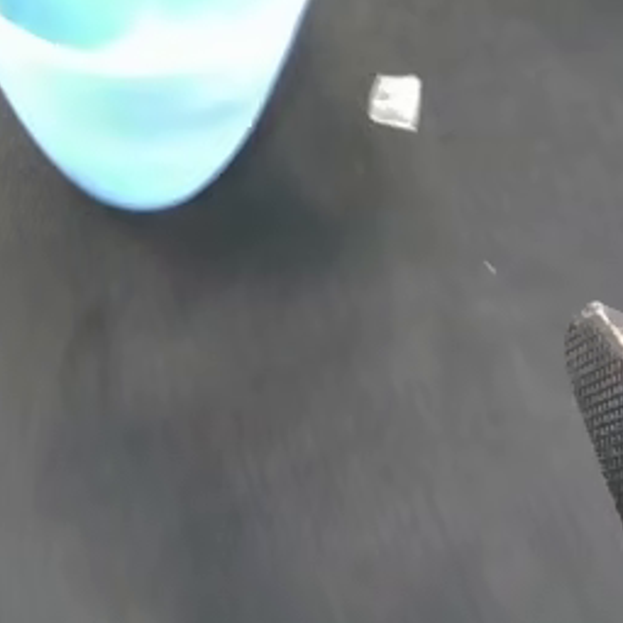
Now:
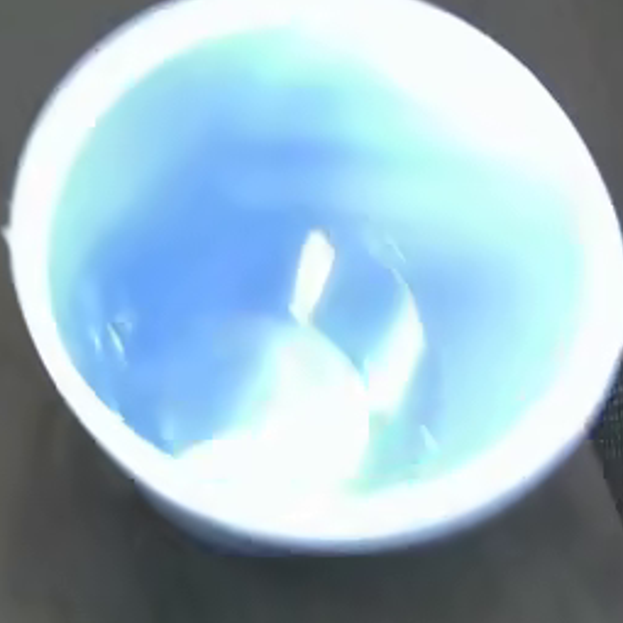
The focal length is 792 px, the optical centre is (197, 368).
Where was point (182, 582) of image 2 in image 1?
[70, 256]
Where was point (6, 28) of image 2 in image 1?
out of view
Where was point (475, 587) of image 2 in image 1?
[300, 256]
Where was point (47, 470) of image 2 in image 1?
out of view
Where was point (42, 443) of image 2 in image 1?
out of view
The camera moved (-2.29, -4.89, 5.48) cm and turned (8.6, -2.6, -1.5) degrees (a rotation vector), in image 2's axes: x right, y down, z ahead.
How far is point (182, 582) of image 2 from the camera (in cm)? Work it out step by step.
Same point in image 1: (70, 256)
Lens distortion: small
With the camera's turn undone = (70, 256) rotated by (-8.6, 2.6, 1.5) degrees = (109, 373)
Parallax in y = 373 - 582 = -209 px
Pixels from centre = 373 - 368 = 5 px
Depth = (focal length * move down - pixels from centre * move ahead) / parallax = (792 * (-4.89) - 5 * 5.48) / (-209) = (-3872.88 - 27.4) / (-209) = -3900.28 / (-209) = 18.7 cm
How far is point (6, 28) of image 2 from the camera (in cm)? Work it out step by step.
Same point in image 1: out of view, so can't triangulate
Estimated depth: about 22.9 cm
